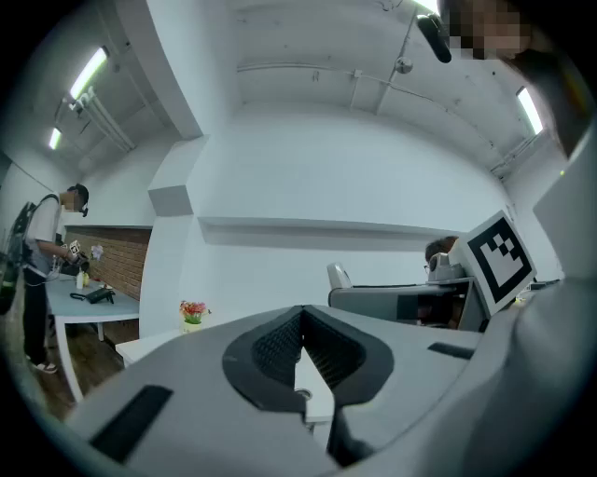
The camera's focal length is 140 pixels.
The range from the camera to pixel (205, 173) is 88 centimeters.
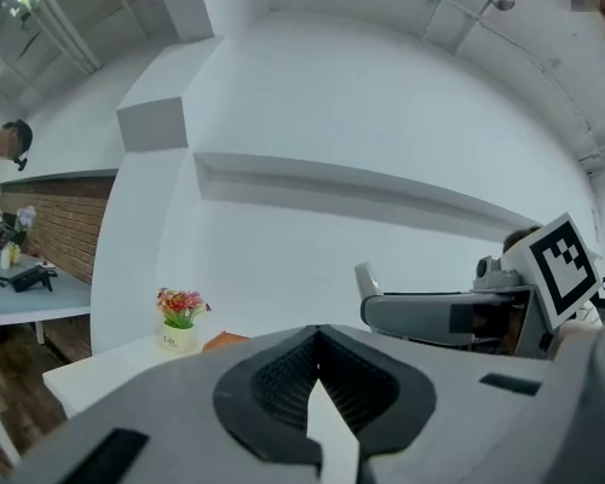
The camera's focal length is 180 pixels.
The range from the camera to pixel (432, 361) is 6 centimeters.
